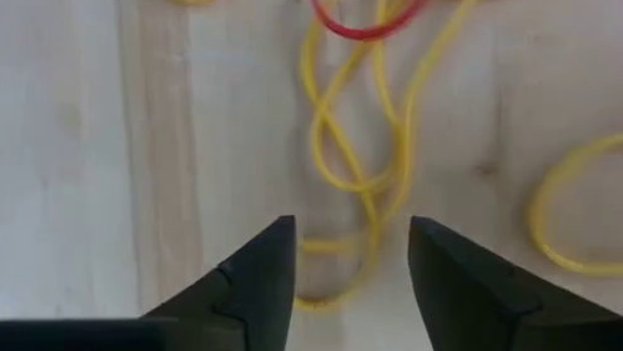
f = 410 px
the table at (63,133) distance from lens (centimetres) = 14.2
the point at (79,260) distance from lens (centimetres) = 14.3
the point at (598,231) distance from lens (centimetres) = 9.7
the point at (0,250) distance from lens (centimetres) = 15.4
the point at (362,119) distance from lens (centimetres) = 11.2
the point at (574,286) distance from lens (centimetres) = 10.0
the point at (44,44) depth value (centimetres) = 14.1
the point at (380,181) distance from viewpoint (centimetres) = 11.2
